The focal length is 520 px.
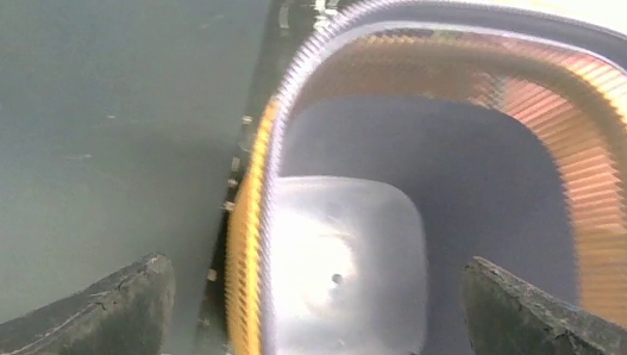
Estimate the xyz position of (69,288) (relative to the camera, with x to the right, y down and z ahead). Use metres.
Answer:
(-0.209, 0.096, 0.440)

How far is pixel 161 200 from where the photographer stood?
474mm

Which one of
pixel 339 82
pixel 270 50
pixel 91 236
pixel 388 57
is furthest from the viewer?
pixel 270 50

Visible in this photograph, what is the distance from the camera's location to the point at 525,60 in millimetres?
280

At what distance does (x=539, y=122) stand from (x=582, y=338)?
0.901ft

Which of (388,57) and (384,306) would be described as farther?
(384,306)

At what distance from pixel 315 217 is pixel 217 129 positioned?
5.57 inches

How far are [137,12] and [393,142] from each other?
0.909 ft

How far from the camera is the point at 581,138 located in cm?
32.0

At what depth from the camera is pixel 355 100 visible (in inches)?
13.19

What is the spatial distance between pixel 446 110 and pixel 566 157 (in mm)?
85

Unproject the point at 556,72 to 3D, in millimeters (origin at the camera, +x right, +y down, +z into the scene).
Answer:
(136, -59, 286)

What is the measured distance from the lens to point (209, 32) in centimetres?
51.5

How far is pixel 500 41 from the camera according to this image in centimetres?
26.3

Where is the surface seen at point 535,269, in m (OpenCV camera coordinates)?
(0.167, 0.069, 0.379)

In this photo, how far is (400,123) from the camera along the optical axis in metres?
0.381

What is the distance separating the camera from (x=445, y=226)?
0.492m

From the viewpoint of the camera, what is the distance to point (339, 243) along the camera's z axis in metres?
0.555

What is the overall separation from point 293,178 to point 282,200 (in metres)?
0.027

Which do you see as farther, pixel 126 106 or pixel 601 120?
pixel 126 106

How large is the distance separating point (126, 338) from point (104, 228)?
14.74 inches

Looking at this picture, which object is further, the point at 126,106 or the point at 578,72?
the point at 126,106

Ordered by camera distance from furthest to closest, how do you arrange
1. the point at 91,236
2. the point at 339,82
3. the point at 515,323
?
the point at 91,236, the point at 339,82, the point at 515,323
